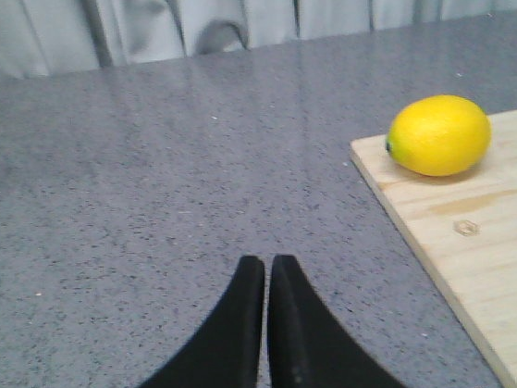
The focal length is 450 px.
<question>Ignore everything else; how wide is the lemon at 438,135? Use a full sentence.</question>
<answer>The lemon at 438,135 is approximately 3.1 in in width.</answer>
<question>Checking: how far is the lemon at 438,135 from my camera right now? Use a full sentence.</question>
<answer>The range from the camera to the lemon at 438,135 is 14.1 in.</answer>
